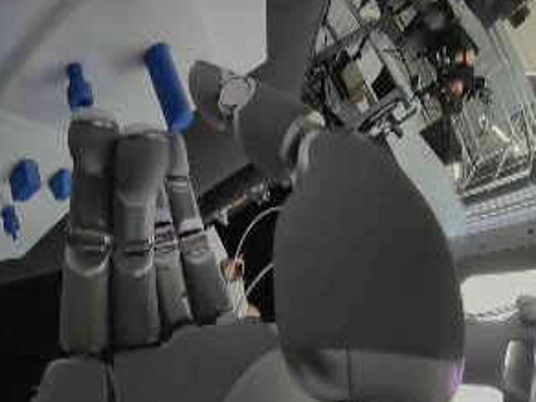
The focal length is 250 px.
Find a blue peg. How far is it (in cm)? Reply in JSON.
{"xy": [167, 85], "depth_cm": 12.7}
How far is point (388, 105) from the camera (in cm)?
111.4
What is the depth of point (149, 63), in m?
0.13
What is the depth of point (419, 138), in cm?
249.7
